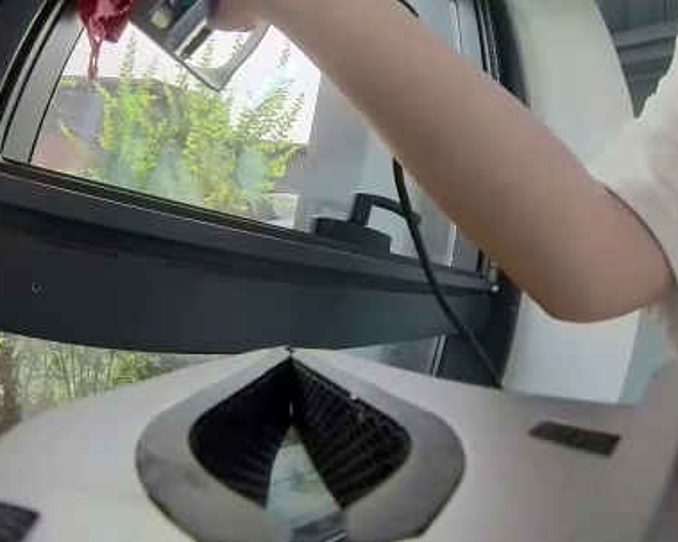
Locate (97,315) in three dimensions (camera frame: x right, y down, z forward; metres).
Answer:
(-0.140, 0.034, 0.124)

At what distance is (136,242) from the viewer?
5.04 inches

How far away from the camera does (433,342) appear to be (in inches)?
23.49

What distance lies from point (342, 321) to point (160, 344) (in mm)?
158

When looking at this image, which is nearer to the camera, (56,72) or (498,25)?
(56,72)

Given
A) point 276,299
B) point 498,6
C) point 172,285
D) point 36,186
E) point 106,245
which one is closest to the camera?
point 36,186

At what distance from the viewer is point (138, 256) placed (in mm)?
133

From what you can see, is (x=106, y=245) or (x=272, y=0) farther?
(x=106, y=245)

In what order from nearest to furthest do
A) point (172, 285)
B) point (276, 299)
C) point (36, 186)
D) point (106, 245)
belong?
point (36, 186) < point (106, 245) < point (172, 285) < point (276, 299)

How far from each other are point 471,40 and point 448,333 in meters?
0.65

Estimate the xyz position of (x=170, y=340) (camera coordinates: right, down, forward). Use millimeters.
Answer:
(-109, 51, 160)

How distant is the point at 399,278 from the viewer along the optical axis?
0.29 m

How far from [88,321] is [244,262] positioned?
4.22 inches

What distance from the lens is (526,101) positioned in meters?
0.47

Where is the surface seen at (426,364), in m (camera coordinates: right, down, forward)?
(0.193, 0.205, 0.598)

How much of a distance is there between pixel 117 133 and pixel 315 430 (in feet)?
0.90

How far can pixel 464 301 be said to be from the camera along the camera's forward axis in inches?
17.27

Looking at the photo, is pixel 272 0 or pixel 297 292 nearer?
pixel 272 0

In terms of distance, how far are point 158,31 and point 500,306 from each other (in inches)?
24.57

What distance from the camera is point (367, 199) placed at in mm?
299

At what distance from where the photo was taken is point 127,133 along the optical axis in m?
0.18

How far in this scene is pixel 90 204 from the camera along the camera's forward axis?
0.10 m

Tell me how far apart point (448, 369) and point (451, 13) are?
885 millimetres
